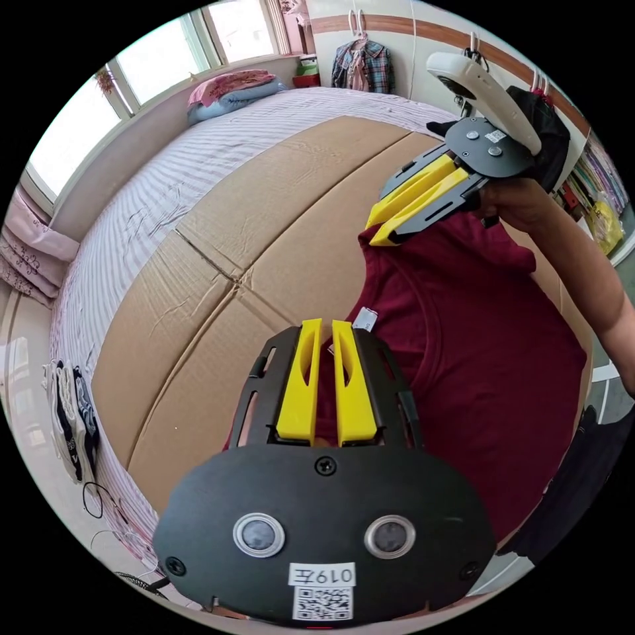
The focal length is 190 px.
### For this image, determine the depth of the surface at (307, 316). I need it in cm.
32.9 centimeters.

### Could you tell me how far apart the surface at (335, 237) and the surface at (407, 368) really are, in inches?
11.4 inches.

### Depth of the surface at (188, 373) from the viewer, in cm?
32.6 centimeters.

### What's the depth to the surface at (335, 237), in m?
0.368 meters.

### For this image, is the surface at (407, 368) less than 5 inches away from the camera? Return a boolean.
False

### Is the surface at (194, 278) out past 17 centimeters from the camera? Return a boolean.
True

